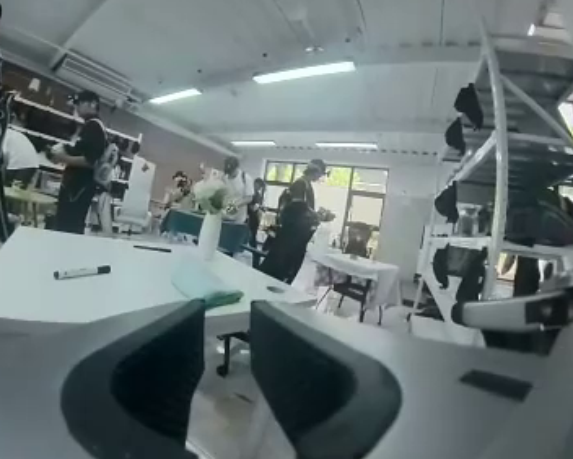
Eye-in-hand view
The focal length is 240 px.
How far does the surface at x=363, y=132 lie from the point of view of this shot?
430.4 centimeters

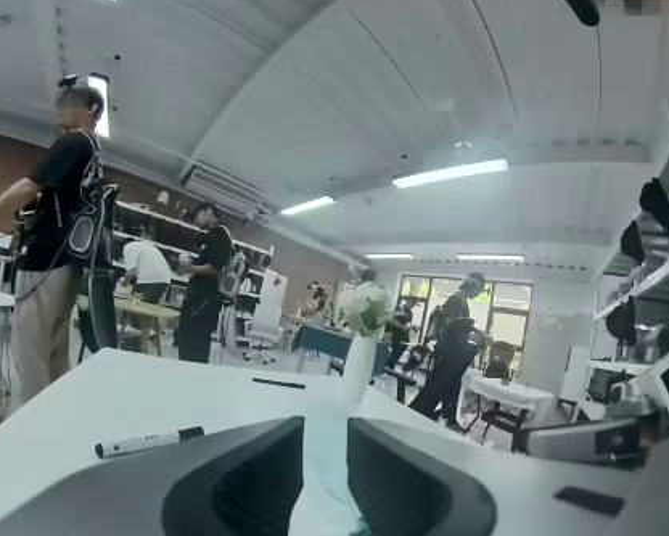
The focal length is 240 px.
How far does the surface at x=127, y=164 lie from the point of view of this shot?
317.9 centimeters

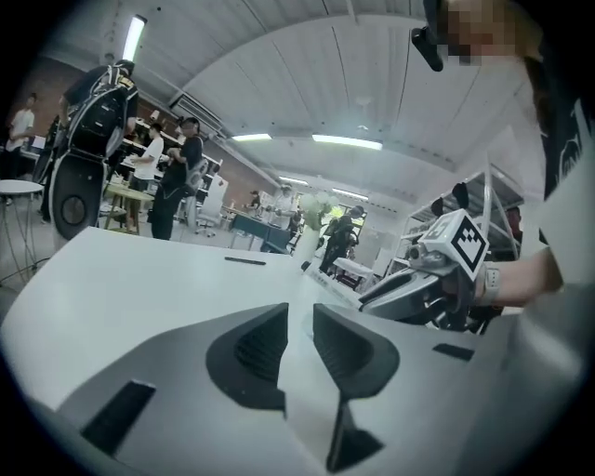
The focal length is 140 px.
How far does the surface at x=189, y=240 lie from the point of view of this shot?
232.3 centimeters

